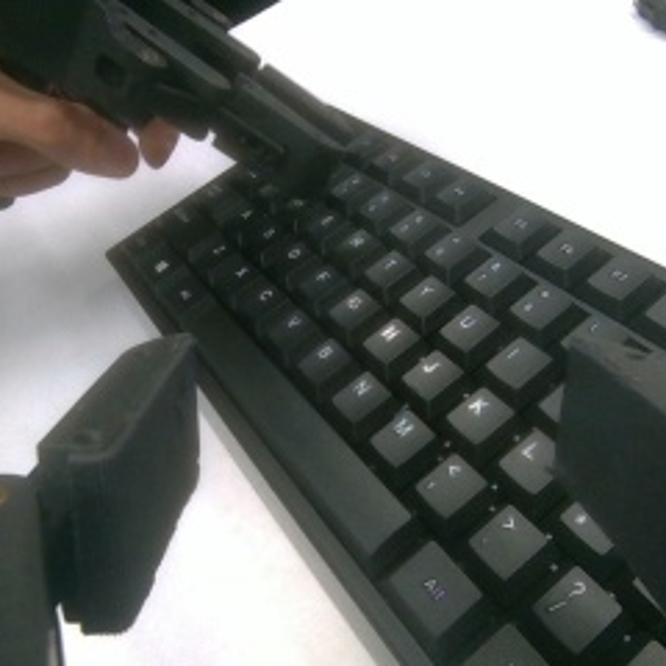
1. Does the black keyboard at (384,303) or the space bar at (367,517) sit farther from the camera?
the black keyboard
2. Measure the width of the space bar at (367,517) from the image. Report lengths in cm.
1.7 cm
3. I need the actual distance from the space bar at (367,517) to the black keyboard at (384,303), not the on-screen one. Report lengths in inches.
2.9 in
